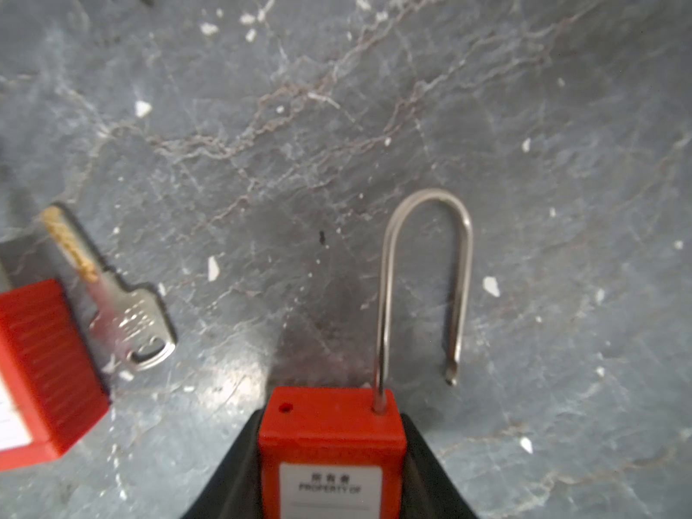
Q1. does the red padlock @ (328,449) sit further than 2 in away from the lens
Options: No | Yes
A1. Yes

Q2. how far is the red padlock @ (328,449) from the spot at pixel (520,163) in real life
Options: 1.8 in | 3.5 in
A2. 3.5 in

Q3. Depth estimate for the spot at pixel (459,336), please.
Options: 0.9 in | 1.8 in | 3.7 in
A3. 3.7 in

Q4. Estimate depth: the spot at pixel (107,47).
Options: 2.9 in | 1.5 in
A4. 2.9 in

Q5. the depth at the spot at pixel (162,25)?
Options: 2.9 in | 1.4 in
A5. 2.9 in

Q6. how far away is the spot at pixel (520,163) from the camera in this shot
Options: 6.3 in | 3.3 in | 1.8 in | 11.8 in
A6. 3.3 in

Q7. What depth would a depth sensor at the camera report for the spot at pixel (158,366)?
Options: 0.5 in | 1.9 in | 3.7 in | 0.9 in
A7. 3.7 in

